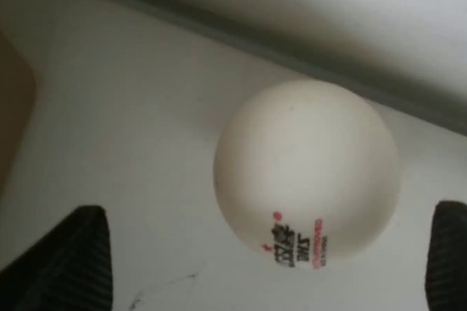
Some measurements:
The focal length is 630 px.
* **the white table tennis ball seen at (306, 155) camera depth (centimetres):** 12
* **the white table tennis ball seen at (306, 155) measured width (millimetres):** 38
